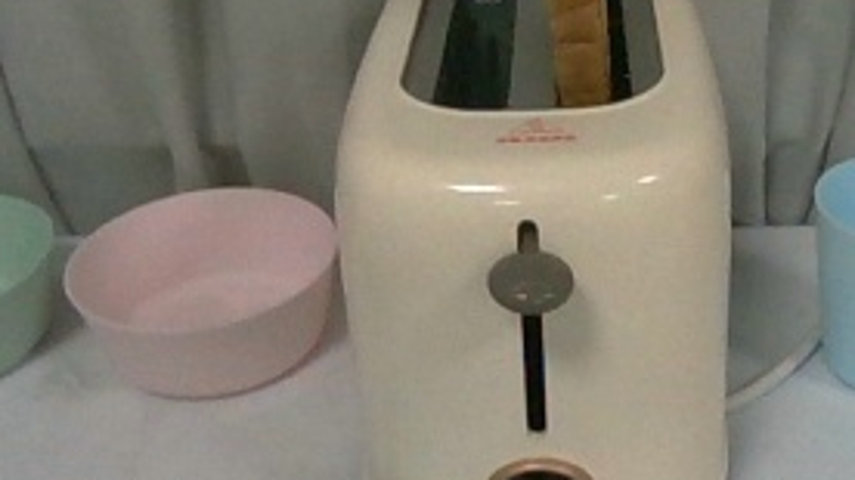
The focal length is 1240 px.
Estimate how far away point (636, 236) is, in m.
0.369
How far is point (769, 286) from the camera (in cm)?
58.3
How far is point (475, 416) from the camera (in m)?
0.398
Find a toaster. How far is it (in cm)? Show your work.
Pixel: (534, 249)
Edges: (342, 255), (729, 255)
Size in pixels = 729 - 342 = 387 px
True size ~ 12.2 cm
Distance from the camera = focal length * true size / size in pixels = 1240 * 12.2 / 387 = 39.1 cm
